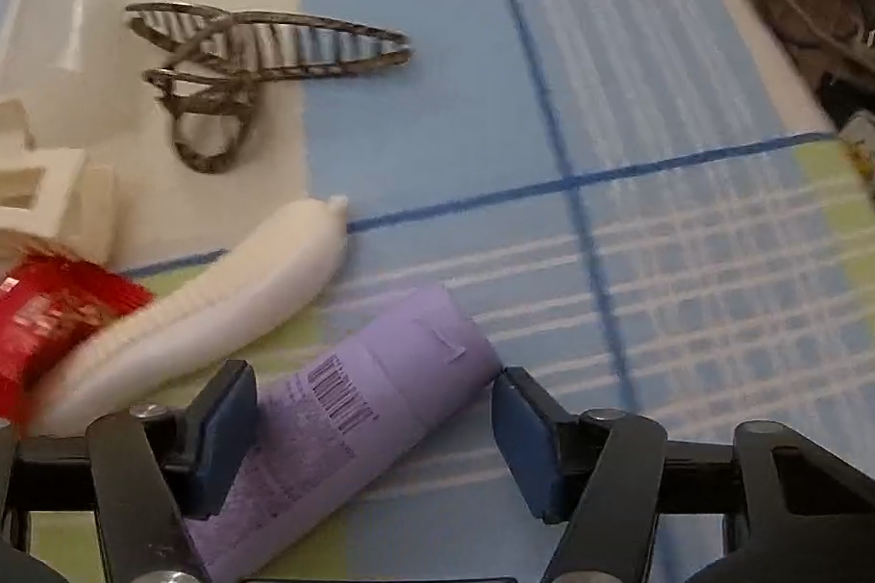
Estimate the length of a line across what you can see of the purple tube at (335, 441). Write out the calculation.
Physical size ≈ 2.8 cm
Opposite edges: (286, 379), (368, 483)
Apparent size = √((368 − 286)² + (483 − 379)²) = 132 px
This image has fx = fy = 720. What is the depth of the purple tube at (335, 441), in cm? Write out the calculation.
Depth = focal length × physical size / apparent size = 720 × 2.8 / 132 = 15.3 cm
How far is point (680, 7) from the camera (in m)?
0.230
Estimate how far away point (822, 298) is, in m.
0.172
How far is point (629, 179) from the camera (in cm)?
20.2
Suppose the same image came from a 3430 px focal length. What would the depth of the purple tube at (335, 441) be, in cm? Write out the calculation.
Depth = focal length × physical size / apparent size = 3430 × 2.8 / 132 = 72.8 cm
